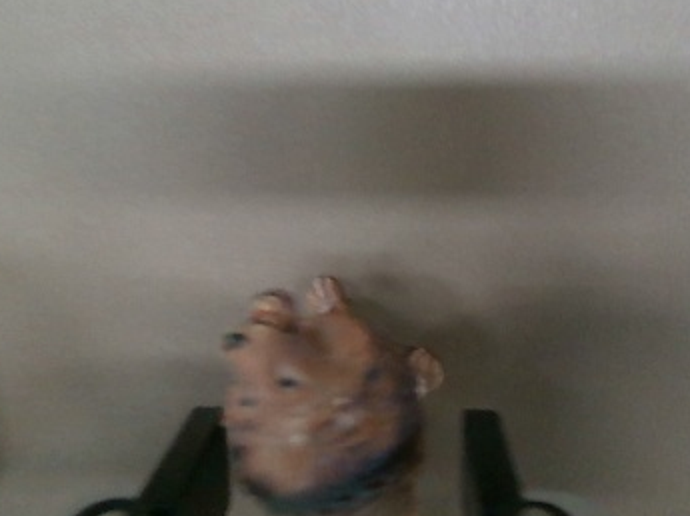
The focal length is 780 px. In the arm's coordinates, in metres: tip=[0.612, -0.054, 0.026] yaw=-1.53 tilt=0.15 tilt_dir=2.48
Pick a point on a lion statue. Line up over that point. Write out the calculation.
Lion statue: at (323, 403)
Where the gripper would land: (343, 451)
Error right in the picture ≈ 0.004 m
Error up in the picture ≈ 0.031 m
Picture right, in the arm's axes = (cos(yaw), sin(yaw)) = (cos(-1.53), sin(-1.53)) = (0.041, -0.999)
Picture up, in the arm's axes = (-sin(yaw), cos(yaw)) = (0.999, 0.041)
Move = error right × picture right + error up × picture up = 0.004 × (0.041, -0.999) + 0.031 × (0.999, 0.041) = (0.031, -0.003) m
Target = tip + move = (0.612, -0.054) + (0.031, -0.003) = (0.643, -0.057) m
Length of the move = √(0.031² + (-0.003)²) = 0.031 m
Lined up before moving (within 0.02 m)? 0.031 ≥ 0.02, so no
